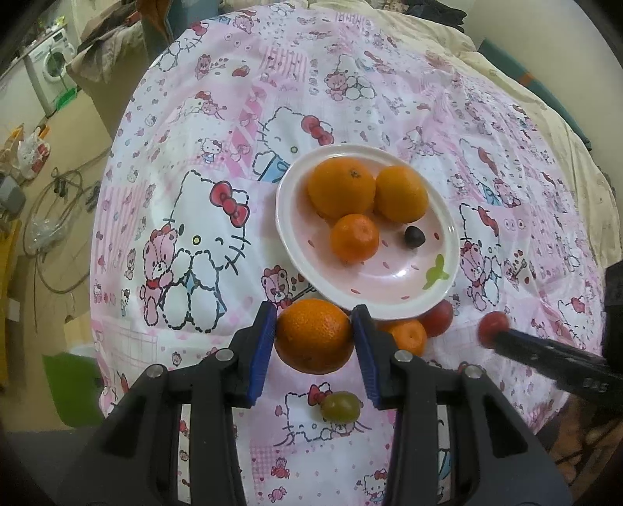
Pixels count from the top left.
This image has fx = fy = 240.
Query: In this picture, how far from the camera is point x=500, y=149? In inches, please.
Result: 13.9
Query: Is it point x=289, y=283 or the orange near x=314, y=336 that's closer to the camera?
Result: orange near x=314, y=336
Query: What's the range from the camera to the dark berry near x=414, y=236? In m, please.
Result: 0.235
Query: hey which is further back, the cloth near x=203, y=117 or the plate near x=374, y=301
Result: cloth
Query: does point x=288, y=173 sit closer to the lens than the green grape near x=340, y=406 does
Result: nope
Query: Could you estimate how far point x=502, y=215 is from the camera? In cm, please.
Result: 28.4
